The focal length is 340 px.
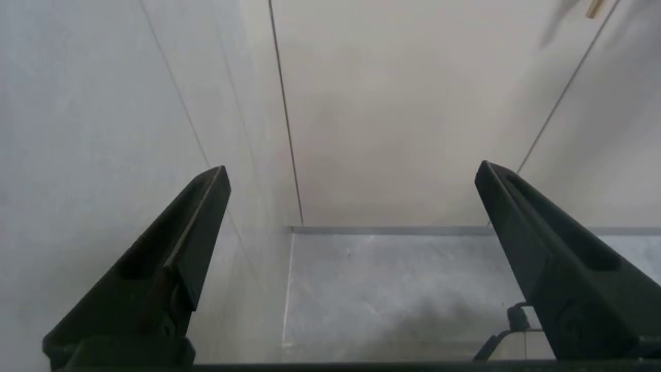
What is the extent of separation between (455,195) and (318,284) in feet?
1.13

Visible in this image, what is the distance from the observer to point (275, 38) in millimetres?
397

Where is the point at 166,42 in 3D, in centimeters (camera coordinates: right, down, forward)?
(-10.2, -9.1, 20.7)

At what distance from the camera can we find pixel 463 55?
1.367 feet

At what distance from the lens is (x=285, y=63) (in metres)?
0.42

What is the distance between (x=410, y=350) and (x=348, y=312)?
5.52 inches

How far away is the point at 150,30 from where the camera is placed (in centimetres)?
19.1

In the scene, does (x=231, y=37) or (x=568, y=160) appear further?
(x=568, y=160)

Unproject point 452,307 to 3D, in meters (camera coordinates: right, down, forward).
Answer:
(0.256, 0.249, 0.706)

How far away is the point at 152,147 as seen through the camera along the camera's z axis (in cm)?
19.9

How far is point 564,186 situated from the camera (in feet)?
2.05

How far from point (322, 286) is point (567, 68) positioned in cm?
57.8

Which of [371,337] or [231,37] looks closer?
[231,37]

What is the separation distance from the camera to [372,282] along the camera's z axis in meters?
0.74

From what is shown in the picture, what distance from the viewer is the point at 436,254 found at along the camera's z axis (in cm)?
78.4

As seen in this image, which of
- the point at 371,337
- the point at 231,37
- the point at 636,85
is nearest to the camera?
the point at 231,37

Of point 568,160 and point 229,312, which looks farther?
point 568,160

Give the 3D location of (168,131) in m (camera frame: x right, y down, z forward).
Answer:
(-0.104, -0.037, 0.215)

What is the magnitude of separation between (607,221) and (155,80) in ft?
2.91

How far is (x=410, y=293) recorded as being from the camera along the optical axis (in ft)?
2.38

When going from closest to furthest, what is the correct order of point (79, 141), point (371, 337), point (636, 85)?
point (79, 141), point (636, 85), point (371, 337)

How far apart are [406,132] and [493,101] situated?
0.13m

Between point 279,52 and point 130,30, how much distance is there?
0.828ft
